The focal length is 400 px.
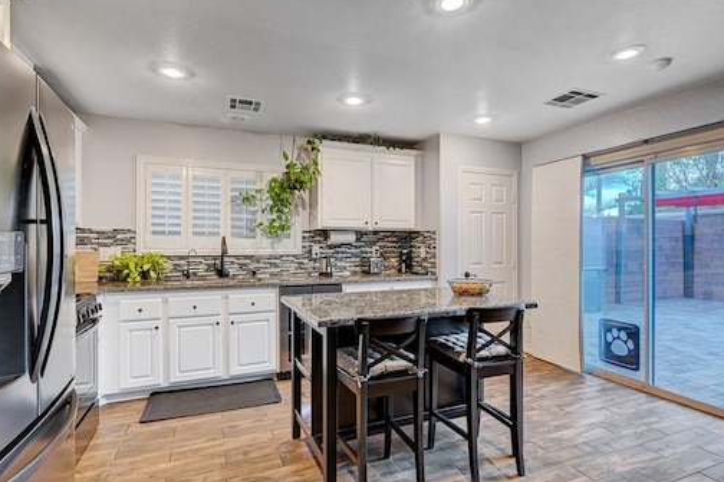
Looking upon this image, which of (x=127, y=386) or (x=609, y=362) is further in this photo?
(x=609, y=362)

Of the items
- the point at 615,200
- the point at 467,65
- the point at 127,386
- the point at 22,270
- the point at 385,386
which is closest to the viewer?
the point at 22,270

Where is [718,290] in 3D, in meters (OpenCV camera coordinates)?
(2.76, 0.38, 3.13)

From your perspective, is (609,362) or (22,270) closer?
(22,270)

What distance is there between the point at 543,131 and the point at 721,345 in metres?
2.43

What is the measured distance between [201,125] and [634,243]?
428cm

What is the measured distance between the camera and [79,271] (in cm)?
308

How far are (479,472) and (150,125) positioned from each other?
3.98 metres

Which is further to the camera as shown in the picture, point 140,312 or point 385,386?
point 140,312

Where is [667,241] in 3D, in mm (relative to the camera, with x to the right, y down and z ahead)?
(2616, 5, 3467)

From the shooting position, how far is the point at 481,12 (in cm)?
206

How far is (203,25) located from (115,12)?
416mm

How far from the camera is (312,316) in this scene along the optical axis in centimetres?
203

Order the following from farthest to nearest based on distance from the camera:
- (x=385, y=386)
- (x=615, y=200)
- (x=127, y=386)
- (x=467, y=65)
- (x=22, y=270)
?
(x=615, y=200), (x=127, y=386), (x=467, y=65), (x=385, y=386), (x=22, y=270)

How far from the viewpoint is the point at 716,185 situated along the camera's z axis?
3.13 m

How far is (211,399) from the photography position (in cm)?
330

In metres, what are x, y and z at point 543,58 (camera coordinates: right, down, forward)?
(1.16, -1.17, 2.58)

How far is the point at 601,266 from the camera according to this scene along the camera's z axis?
4.01 metres

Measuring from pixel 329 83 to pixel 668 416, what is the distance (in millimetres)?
3533

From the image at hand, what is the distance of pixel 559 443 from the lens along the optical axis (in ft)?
8.51

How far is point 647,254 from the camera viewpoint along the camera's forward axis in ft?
11.7

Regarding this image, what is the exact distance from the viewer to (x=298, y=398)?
105 inches

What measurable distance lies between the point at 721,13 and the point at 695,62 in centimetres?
65
